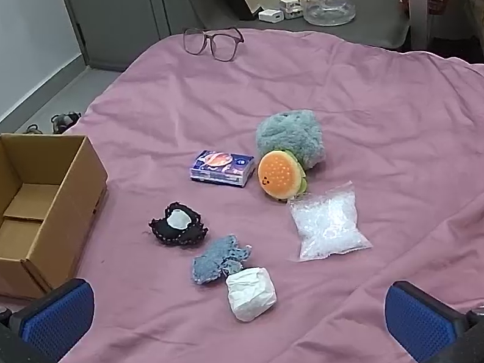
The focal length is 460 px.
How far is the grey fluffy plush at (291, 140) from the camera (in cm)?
54.9
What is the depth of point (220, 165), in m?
0.584
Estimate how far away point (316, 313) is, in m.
0.409
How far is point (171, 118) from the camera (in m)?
0.708
